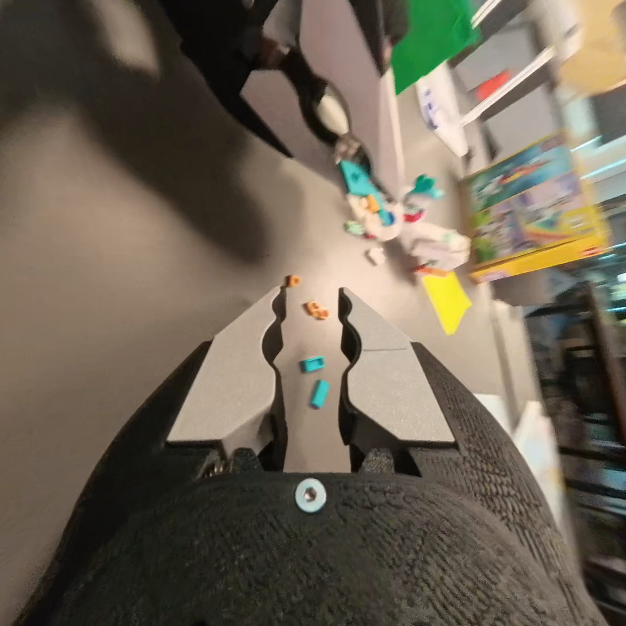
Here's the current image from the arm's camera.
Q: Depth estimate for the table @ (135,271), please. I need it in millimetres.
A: 120 millimetres
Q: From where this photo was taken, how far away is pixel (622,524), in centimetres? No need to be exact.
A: 148 centimetres
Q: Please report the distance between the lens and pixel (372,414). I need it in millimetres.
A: 69 millimetres
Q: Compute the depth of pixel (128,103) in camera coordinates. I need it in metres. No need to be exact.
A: 0.13 metres
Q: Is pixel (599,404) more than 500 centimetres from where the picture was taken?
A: no
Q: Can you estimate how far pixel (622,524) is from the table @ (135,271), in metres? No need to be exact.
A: 2.58 metres
